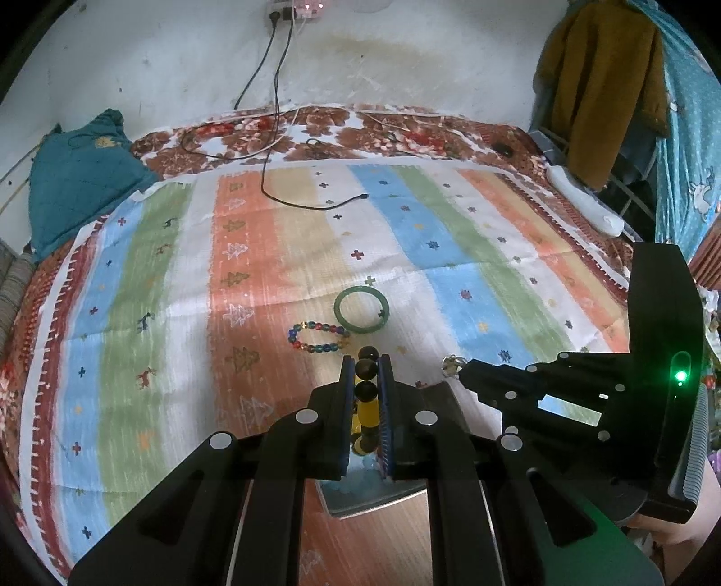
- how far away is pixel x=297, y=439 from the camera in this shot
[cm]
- 6.7 cm
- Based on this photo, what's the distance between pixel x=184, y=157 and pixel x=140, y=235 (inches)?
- 13.7 in
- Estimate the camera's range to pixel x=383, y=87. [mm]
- 802 mm
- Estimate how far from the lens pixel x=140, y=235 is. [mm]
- 396 mm
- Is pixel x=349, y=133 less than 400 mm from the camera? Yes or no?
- no
